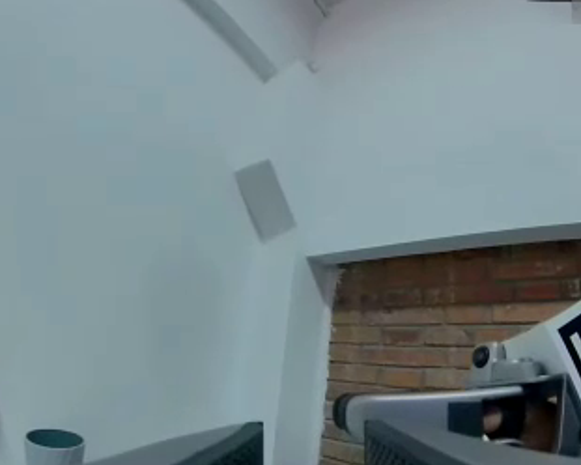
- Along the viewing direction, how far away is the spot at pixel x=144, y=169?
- 654 mm
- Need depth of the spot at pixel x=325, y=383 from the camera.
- 774 mm
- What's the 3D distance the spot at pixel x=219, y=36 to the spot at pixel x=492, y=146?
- 956 mm
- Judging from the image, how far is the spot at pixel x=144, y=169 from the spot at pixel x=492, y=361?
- 742 mm
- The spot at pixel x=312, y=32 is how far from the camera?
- 1421 mm
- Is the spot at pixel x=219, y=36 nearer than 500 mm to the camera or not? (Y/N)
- N
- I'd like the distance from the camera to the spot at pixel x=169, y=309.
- 626 mm
